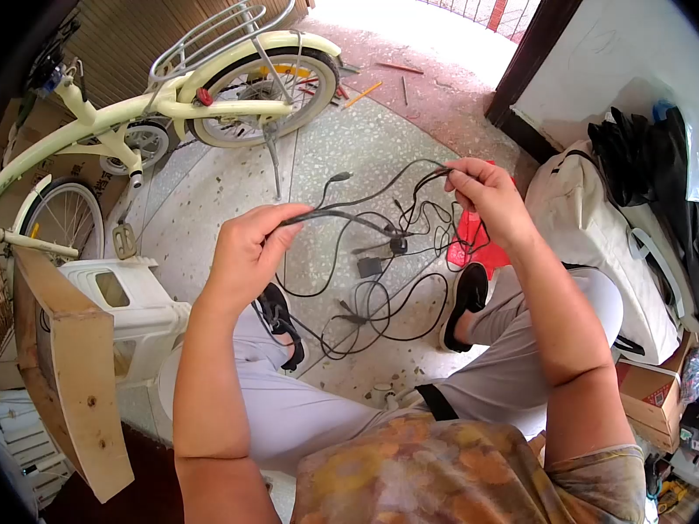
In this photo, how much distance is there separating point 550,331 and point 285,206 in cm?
29.4

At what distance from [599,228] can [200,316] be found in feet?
2.003

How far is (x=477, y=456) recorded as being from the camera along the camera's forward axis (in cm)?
18.2

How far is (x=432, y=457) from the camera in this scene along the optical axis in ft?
0.646

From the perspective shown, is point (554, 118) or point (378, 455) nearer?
point (378, 455)

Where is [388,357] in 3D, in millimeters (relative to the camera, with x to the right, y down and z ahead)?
(98, 242, 648)

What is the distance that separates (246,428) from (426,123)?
2.702 ft

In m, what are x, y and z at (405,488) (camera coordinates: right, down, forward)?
(0.046, 0.196, 0.168)

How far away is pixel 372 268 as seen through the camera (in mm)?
660

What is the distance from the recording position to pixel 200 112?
1.298 feet

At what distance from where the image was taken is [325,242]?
69.2 centimetres

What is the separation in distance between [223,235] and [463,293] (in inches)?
20.50

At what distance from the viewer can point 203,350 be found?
0.658 feet

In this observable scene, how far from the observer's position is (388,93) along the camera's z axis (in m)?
0.727

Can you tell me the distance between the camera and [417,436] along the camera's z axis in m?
0.249

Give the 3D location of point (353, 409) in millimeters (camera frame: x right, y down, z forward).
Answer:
(3, 226, 367)

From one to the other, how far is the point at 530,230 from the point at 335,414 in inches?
13.65

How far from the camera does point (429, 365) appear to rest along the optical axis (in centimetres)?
63.5

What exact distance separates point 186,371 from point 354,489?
0.187 m
